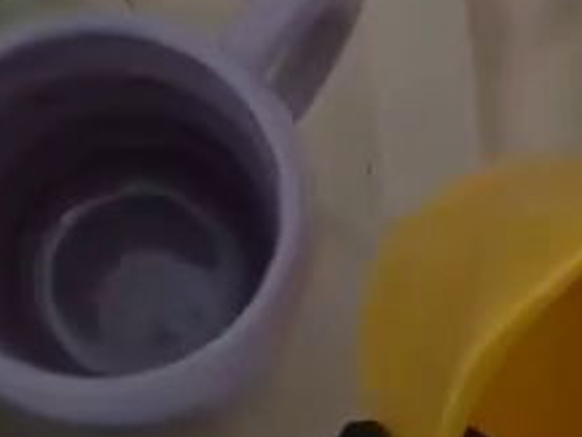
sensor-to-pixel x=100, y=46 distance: 19.0 centimetres.
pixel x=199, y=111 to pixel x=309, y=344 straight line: 10.5 centimetres.
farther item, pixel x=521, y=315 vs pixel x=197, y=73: Pixel x=197, y=73.
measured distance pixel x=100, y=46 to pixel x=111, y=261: 9.3 centimetres.
